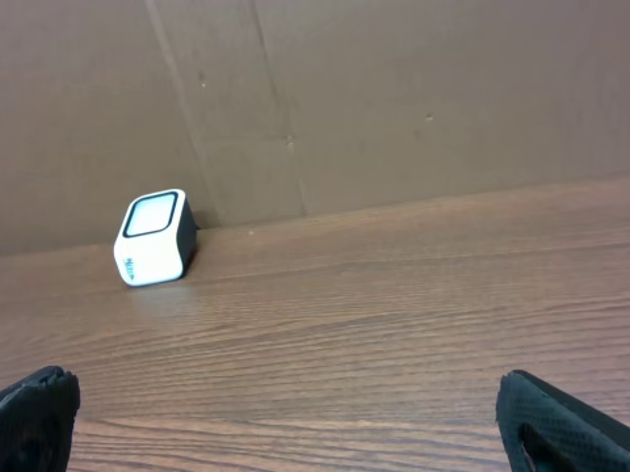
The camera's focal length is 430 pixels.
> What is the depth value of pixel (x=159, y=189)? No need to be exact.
69 centimetres
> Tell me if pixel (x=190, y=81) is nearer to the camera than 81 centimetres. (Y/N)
Y
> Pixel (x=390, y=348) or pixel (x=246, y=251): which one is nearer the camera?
Pixel (x=390, y=348)
